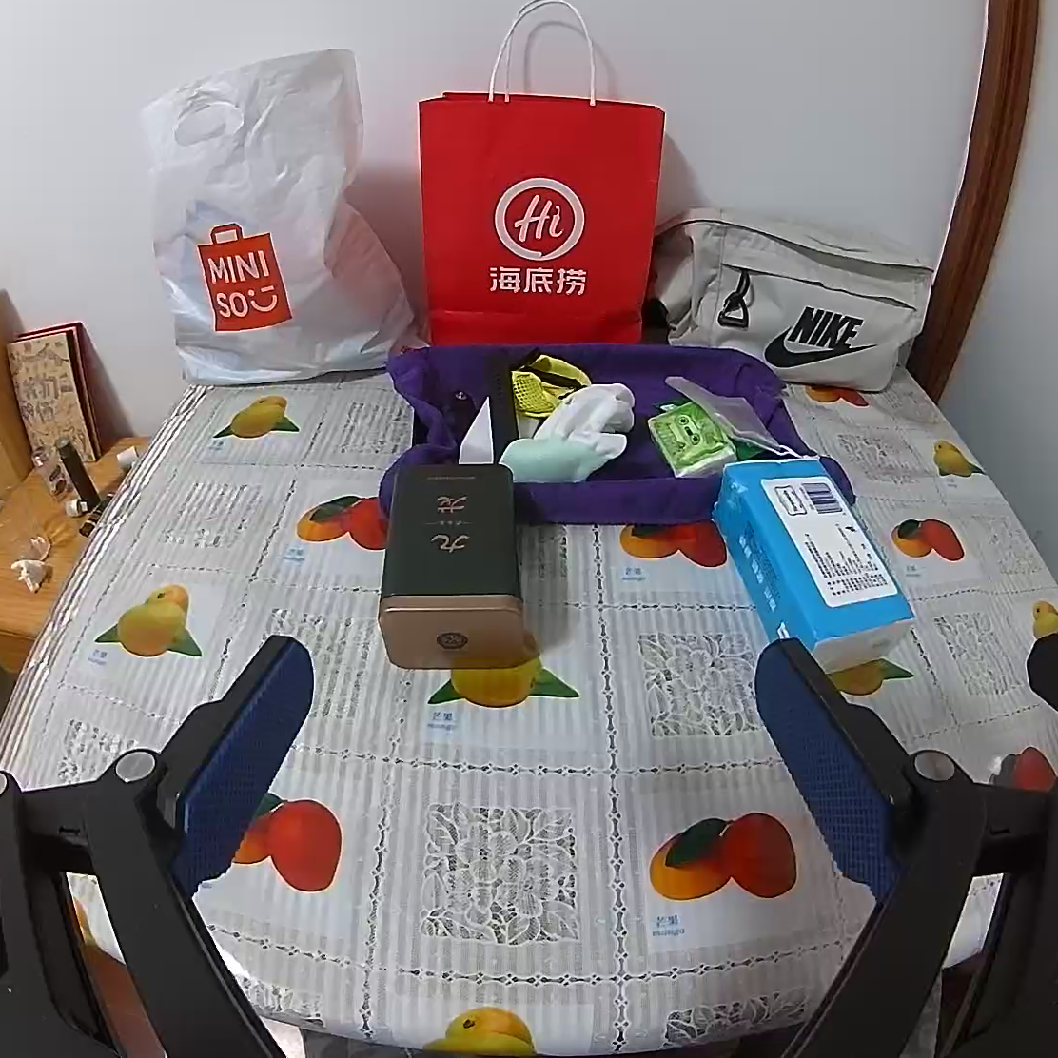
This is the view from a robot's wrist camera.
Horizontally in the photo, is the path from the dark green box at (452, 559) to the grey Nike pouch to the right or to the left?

Right.

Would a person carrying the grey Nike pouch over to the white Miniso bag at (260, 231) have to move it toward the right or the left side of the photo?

Left.

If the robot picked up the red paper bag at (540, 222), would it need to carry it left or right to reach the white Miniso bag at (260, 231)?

Left.

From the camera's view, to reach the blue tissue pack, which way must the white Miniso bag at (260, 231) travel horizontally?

Right.

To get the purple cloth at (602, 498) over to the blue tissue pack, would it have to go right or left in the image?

Right.

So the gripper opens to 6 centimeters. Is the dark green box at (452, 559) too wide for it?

Yep.

